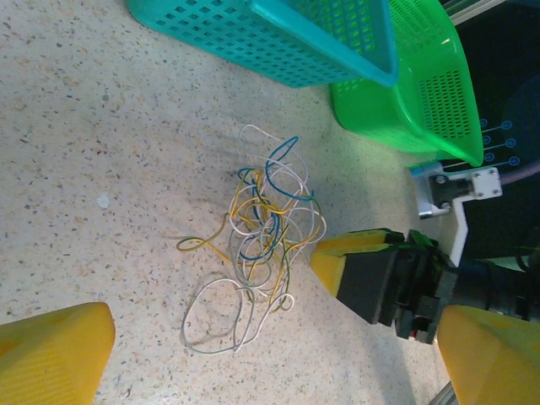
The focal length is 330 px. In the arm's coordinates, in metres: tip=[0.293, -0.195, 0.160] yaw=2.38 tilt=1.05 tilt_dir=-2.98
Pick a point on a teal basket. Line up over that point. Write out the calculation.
Teal basket: at (331, 41)
Where the gripper would land: (92, 308)
Offset right in the image ~ 0.095 m
Offset up in the image ~ 0.184 m
Image right, in the arm's axes = (cos(yaw), sin(yaw)) = (cos(2.38), sin(2.38)) = (-0.724, 0.690)
Image up, in the arm's axes = (-sin(yaw), cos(yaw)) = (-0.690, -0.724)
Move = offset right * image right + offset up * image up = 0.095 * (-0.724, 0.690) + 0.184 * (-0.690, -0.724) = (-0.196, -0.068) m
Goal = tip + move = (0.293, -0.195) + (-0.196, -0.068) = (0.097, -0.263) m
Length of the move = sqrt((-0.196)**2 + (-0.068)**2) = 0.207 m
Lined up already (within 0.02 m)? 0.207 >= 0.02, so no
